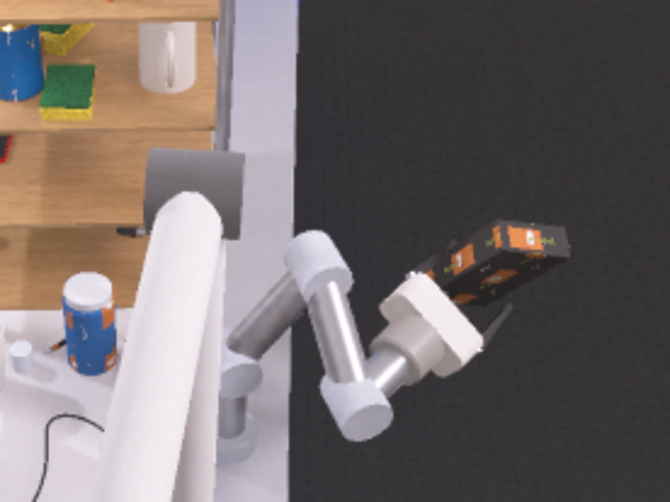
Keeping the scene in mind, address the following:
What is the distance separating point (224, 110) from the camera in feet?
4.395

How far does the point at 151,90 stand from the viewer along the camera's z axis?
1.412 m

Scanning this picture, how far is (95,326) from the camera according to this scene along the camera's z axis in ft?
4.532

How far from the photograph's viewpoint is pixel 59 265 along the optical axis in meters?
1.593

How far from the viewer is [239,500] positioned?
1325 millimetres
